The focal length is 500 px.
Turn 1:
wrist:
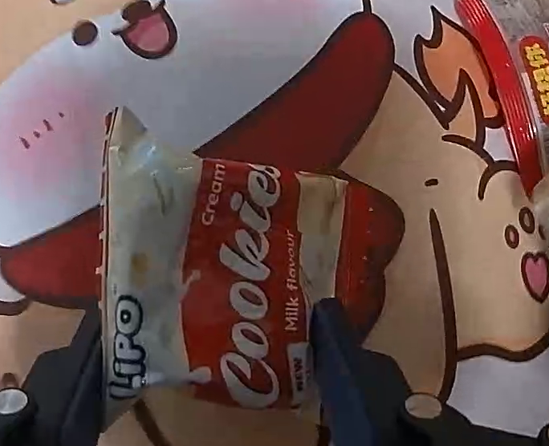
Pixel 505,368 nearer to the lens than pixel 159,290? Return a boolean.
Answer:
false
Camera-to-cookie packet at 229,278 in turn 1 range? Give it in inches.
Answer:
around 4.1in
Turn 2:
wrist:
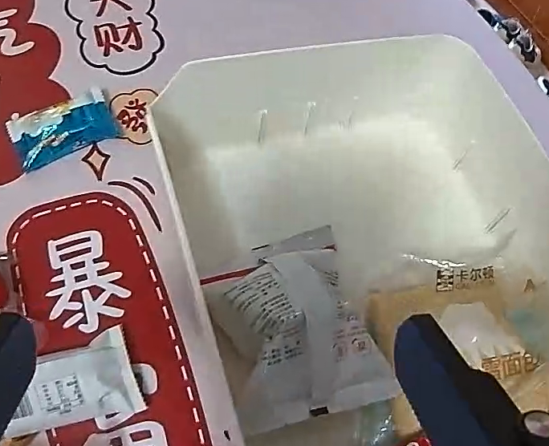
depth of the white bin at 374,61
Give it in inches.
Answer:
around 12.9in
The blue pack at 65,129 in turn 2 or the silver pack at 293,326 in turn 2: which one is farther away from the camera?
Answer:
the blue pack
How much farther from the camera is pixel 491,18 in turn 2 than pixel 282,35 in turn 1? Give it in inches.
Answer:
59.7in
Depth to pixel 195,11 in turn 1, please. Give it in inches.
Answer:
around 5.9in
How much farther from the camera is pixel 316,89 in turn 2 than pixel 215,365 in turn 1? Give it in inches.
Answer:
9.2in
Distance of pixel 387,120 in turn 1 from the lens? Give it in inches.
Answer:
around 5.9in
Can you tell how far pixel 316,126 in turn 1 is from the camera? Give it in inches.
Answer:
around 5.8in
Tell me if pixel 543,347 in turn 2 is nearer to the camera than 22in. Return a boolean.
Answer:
true
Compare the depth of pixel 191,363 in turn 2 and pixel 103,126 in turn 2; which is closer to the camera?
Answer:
pixel 191,363 in turn 2
